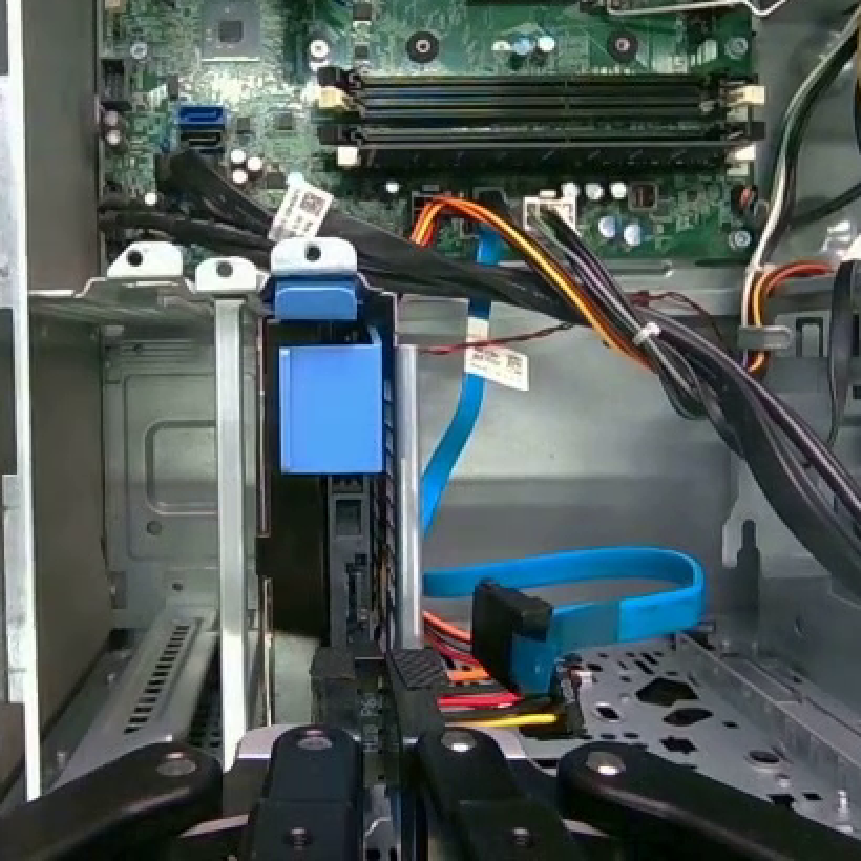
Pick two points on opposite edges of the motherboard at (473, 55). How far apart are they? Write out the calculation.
Physical span ≈ 24.3 cm
Edge pixels: (103, 50), (752, 59)
Span in pixels = √((752 − 103)² + (59 − 50)²) = 649 px
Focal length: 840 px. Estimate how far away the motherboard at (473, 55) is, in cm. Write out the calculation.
Distance from the camera = focal length × physical span ÷ span in pixels = 840 × 24.3 ÷ 649 = 31.5 cm
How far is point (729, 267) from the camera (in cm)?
31.8
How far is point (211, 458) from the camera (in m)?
0.324
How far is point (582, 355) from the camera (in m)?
0.332
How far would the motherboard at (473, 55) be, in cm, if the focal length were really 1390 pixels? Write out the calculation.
Distance from the camera = focal length × physical span ÷ span in pixels = 1390 × 24.3 ÷ 649 = 52.0 cm
